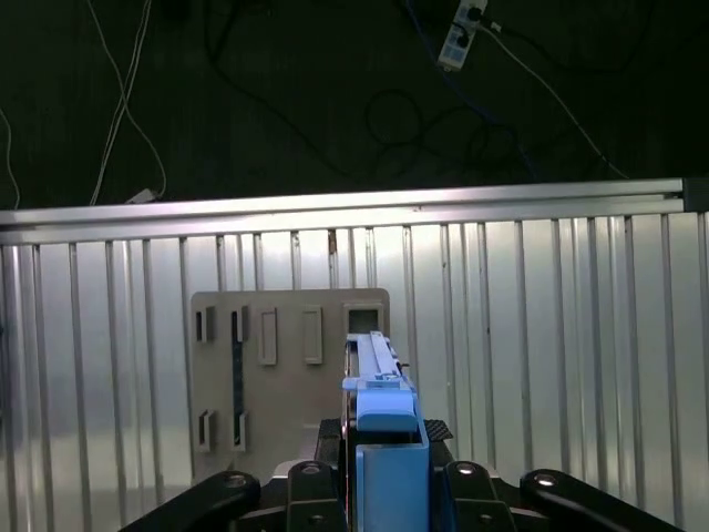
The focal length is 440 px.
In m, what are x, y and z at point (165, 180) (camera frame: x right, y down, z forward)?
(-0.554, -0.270, 1.303)

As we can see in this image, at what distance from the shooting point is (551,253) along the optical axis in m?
0.469

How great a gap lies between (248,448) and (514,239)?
14.07 inches

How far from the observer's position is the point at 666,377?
0.469 m

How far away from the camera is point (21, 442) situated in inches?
18.33

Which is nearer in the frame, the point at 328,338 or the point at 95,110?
the point at 328,338

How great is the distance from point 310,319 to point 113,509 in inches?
11.67

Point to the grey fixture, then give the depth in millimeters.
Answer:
(289, 378), 459 millimeters

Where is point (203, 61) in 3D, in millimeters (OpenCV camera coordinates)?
(-442, -624, 1300)

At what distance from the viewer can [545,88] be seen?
1.308m

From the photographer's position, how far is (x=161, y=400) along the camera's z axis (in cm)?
46.8

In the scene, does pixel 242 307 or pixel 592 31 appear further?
pixel 592 31

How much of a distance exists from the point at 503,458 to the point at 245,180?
107.5cm

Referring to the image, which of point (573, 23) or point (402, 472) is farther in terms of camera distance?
point (573, 23)

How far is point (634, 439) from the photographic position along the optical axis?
0.467 meters

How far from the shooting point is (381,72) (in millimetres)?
1300

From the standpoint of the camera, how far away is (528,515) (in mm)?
103

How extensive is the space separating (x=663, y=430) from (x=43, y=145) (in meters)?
1.599
